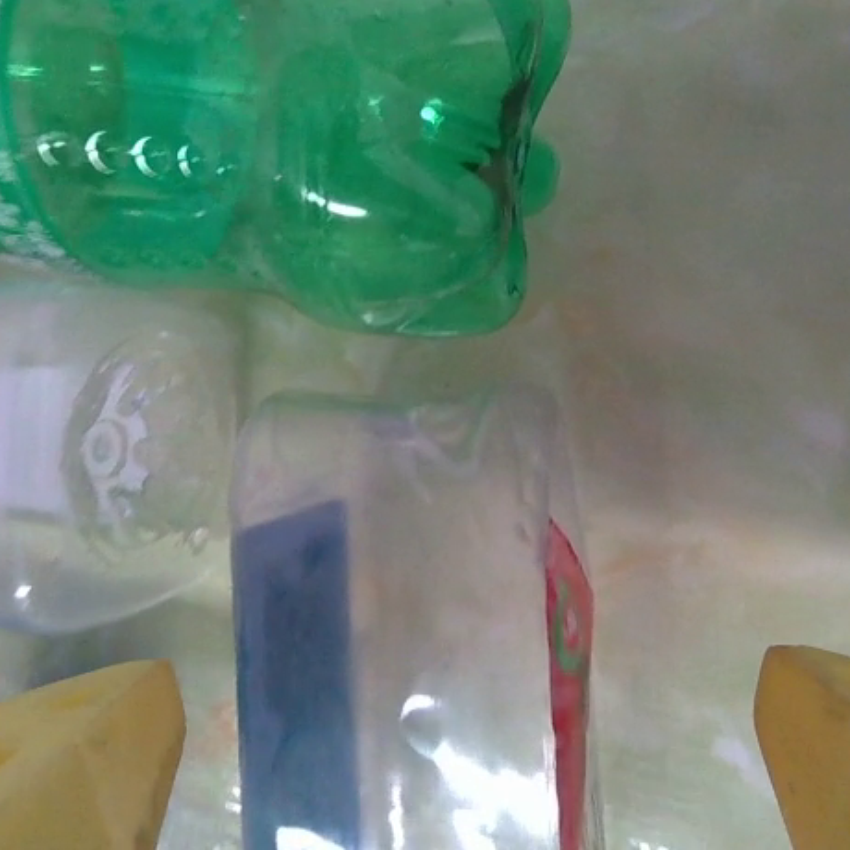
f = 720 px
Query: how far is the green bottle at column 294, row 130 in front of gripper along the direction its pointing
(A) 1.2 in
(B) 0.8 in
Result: (A)
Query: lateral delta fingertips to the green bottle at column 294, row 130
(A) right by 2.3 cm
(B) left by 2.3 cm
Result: (B)
